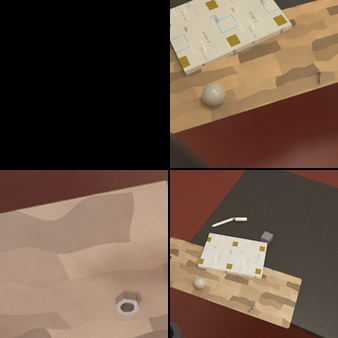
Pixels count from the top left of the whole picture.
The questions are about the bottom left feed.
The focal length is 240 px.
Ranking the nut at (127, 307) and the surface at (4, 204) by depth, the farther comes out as the surface at (4, 204).
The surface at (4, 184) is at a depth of 94.6 cm.
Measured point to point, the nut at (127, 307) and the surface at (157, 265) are 4.3 cm apart.
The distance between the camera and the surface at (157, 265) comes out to 16.3 cm.
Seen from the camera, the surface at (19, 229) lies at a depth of 16.0 cm.
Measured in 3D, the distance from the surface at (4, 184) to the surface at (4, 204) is 7.7 cm.
